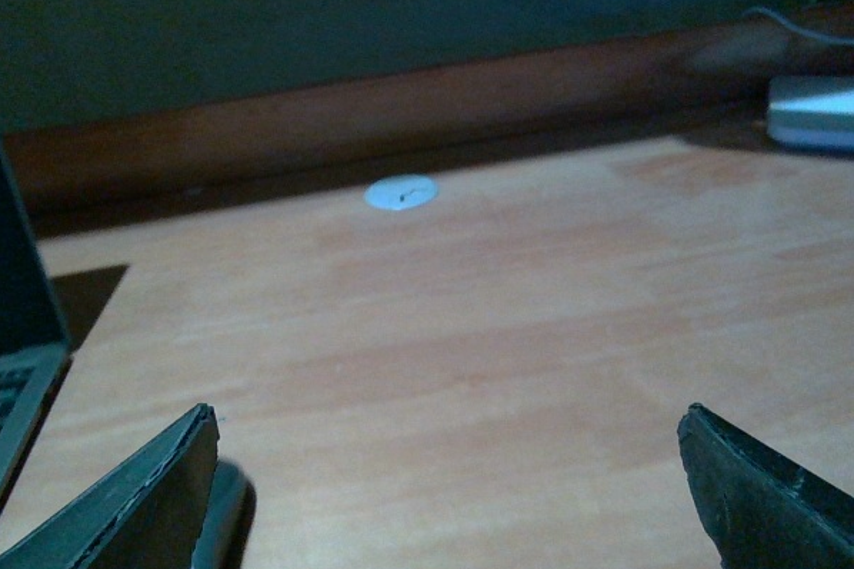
The horizontal offset in the image from the tool tip to the mouse at x=229, y=522 is 3.0 inches to the left.
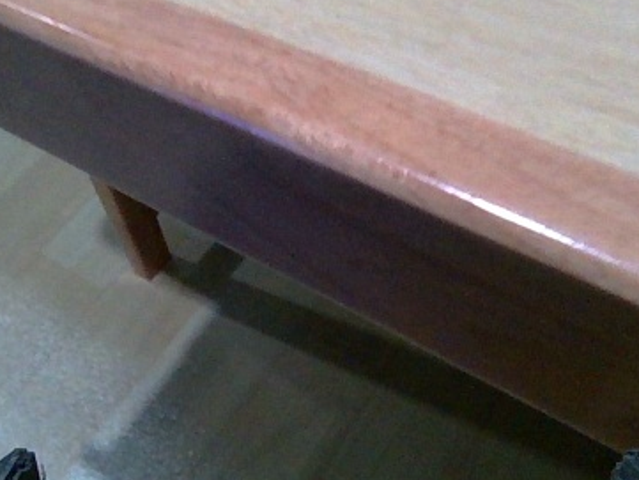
The horizontal offset in the image from the tool tip to the wooden board at x=404, y=135 is 0.6 inches to the right.
